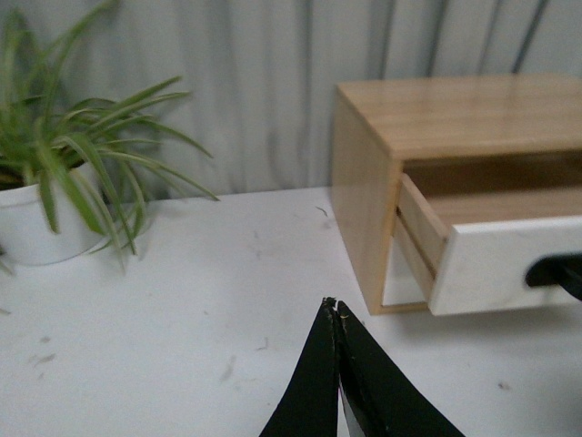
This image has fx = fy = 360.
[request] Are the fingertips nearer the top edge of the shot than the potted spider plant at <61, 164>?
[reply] no
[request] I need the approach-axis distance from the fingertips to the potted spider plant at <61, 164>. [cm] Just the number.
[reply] 32.4
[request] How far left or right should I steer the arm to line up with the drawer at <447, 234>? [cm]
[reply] 9.9 to the right
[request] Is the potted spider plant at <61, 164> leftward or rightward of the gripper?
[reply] left
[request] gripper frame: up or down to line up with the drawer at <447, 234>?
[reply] down
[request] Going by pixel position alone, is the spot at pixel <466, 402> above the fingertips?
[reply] no
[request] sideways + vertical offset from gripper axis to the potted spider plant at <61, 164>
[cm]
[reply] 27.8 to the left, 8.2 down
